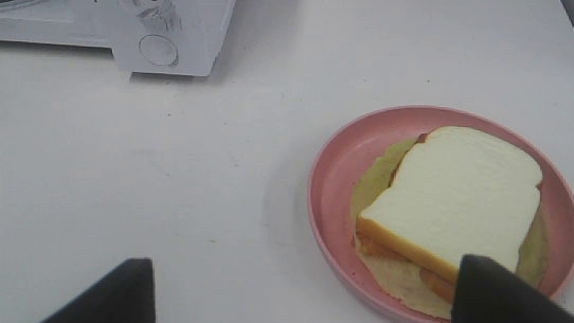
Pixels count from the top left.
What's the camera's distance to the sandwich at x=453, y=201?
From the viewpoint of this photo, the sandwich at x=453, y=201 is 0.385 meters away.
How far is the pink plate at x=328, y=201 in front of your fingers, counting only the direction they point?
In the pointing direction, the distance still to close between the jaws and the pink plate at x=328, y=201 is 0.292 meters.
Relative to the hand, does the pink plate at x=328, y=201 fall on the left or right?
Relative to my fingers, the pink plate at x=328, y=201 is on my right.
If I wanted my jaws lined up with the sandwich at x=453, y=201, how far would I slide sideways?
Measured left/right from the fingertips, the sandwich at x=453, y=201 sits 0.113 meters to the right.
